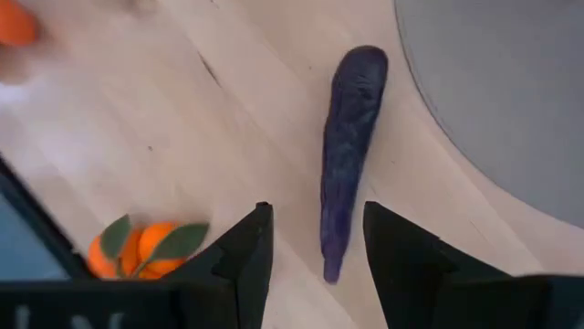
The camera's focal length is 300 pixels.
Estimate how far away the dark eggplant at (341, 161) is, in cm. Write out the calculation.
Real size ≈ 14.6 cm
Opposite edges: (322, 254), (366, 45)
Size in pixels = √((366 - 322)² + (254 - 45)²) = 214 px
Distance from the camera = focal length × real size / size in pixels = 300 × 14.6 / 214 = 20.5 cm
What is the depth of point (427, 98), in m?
0.203
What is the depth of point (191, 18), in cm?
23.3
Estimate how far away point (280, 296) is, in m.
0.258
